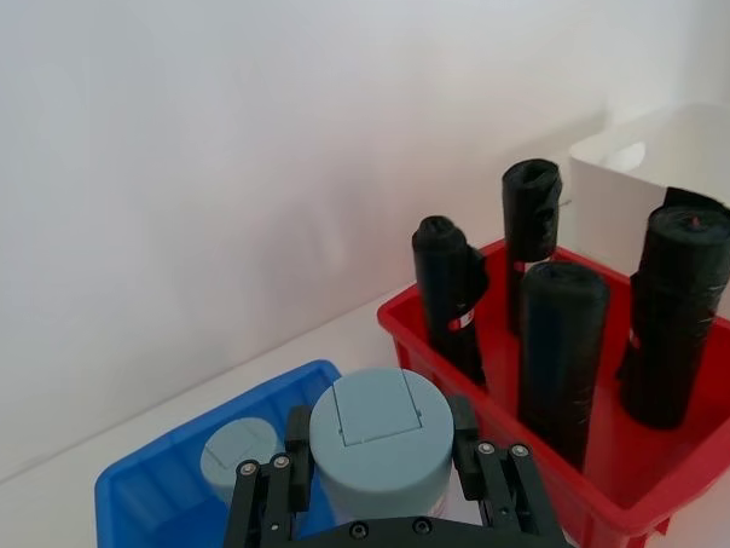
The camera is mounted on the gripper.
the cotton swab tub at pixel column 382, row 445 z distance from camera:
0.17 meters
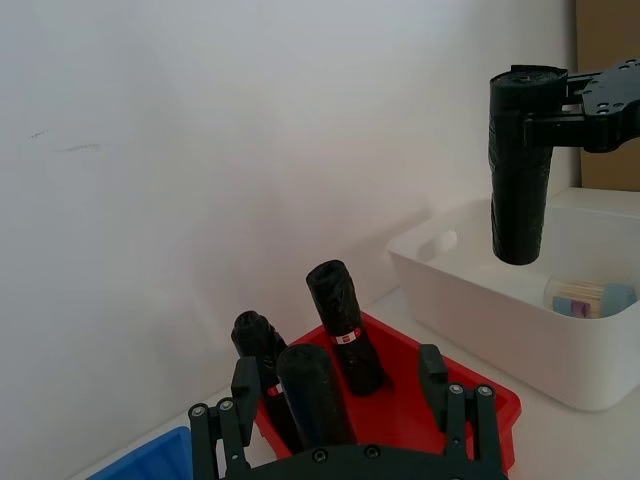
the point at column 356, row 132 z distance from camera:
0.57 meters
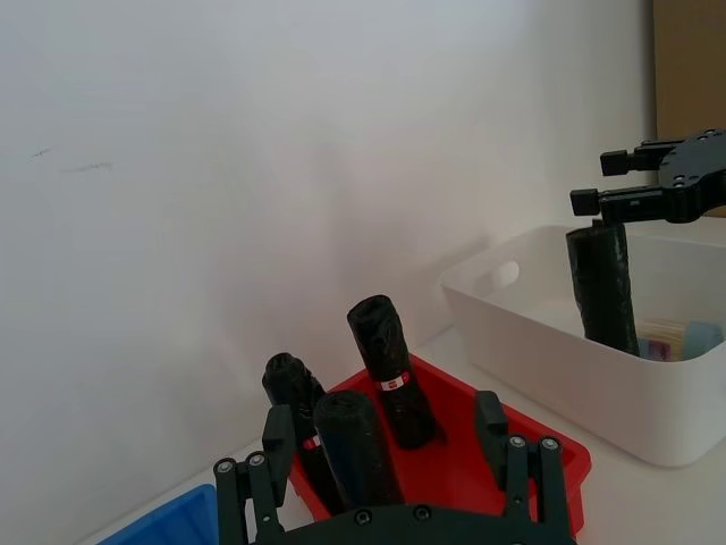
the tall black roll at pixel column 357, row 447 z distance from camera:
0.28 meters
